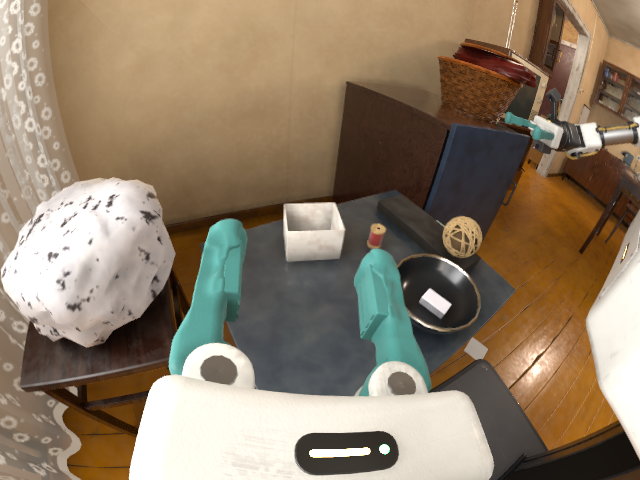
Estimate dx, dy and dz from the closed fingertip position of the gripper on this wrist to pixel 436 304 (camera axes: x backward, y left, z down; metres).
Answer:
(-0.289, -0.201, 0.100)

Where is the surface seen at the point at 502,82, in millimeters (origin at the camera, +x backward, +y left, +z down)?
(-675, -633, -547)

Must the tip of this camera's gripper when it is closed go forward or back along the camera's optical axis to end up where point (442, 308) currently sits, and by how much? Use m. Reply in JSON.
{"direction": "forward", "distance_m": 0.283}

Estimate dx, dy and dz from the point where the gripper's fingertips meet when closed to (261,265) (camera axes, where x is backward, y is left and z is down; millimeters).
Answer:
(-352, 97, 38)

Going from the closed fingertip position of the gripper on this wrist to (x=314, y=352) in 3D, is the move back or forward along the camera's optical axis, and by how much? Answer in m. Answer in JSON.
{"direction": "forward", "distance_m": 0.235}

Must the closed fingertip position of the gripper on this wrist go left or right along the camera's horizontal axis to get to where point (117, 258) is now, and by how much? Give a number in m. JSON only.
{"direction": "left", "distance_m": 0.261}

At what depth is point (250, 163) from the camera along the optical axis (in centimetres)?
120.8

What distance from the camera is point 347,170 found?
1.281m

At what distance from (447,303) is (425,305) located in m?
0.039

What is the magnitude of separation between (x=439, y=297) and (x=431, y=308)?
0.026m

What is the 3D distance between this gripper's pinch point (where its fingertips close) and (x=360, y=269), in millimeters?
27

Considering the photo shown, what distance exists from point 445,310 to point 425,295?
4.3cm

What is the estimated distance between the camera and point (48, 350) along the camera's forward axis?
280 mm

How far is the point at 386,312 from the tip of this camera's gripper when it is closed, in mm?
47

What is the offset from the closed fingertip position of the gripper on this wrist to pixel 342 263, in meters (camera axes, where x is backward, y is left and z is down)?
(-0.373, -0.049, 0.036)

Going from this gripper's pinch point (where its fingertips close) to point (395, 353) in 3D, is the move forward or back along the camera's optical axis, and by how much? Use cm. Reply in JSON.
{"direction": "back", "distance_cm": 4.3}

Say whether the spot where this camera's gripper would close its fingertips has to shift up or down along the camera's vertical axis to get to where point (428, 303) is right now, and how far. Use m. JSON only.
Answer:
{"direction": "down", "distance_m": 0.098}

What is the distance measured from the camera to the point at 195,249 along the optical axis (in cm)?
118.1

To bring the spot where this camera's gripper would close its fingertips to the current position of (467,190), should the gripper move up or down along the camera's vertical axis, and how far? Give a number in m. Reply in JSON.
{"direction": "up", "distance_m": 0.179}

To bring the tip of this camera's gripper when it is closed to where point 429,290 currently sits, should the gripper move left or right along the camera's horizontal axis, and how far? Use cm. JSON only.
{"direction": "right", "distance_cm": 19.6}
